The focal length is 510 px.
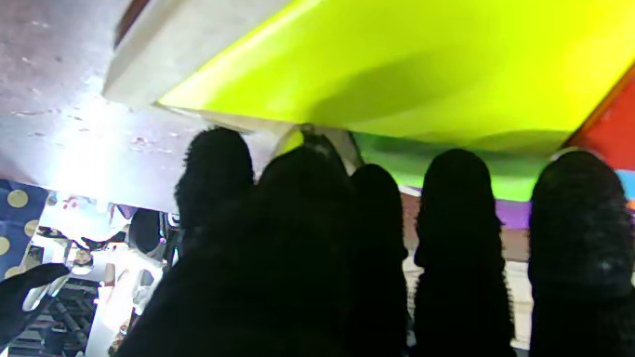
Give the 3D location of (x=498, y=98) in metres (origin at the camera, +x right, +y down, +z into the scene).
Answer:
(0.033, -0.014, 0.092)

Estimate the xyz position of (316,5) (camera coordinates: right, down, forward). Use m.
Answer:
(0.000, -0.025, 0.075)

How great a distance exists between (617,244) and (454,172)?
3.5 centimetres

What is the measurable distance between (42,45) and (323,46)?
0.07 metres

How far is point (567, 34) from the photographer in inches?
2.69

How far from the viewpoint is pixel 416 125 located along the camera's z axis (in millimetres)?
113

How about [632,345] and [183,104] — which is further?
[183,104]

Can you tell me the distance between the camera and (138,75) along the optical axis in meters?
0.11

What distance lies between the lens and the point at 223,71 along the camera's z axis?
0.345 feet

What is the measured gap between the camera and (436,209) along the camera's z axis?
0.365 feet

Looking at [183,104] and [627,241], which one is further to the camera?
[183,104]

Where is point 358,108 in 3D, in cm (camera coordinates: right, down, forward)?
(0.9, -1.5, 11.0)

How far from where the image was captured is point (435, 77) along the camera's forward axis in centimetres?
9.0

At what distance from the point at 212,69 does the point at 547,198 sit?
72 millimetres

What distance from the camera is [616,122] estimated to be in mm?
92

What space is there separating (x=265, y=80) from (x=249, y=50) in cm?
1.2

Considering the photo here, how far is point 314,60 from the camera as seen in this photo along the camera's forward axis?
0.09m

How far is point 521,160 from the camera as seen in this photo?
0.12m

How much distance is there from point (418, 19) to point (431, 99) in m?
0.03
